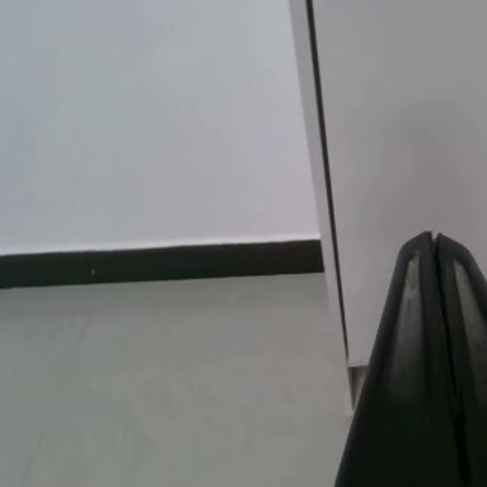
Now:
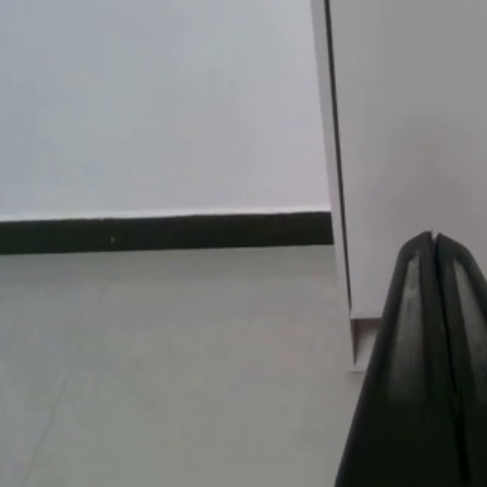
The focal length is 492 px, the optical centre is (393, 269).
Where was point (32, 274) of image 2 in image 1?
[7, 310]
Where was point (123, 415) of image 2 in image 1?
[102, 468]
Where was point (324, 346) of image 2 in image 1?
[319, 387]
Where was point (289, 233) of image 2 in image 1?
[282, 262]
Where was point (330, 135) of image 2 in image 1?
[318, 185]
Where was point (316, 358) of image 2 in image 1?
[311, 401]
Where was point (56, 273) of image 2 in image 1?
[32, 308]
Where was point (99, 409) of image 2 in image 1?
[76, 462]
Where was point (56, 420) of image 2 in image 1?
[29, 474]
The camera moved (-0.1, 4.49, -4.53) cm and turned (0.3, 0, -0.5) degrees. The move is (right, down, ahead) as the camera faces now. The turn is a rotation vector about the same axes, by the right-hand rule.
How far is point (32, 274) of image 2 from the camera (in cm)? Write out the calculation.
Same point in image 1: (7, 310)
Lens distortion: too large to triangulate
Depth by eye ≈ 68.4 cm
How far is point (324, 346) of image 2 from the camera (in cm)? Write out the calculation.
Same point in image 1: (319, 387)
Lens distortion: small
Without the rotation = (319, 387) rotated by (-0.3, 0, 0.5) degrees = (318, 389)
Shift in y = 389 - 346 = 43 px
Pixels from centre = 389 - 269 = 120 px
Depth = (focal length × move down - pixels from centre × move ahead) / shift = (492 × 4.49 - 120 × (-4.53)) / 43 = (2209.08 - (-543.6)) / 43 = 2752.68 / 43 = 64.0 cm
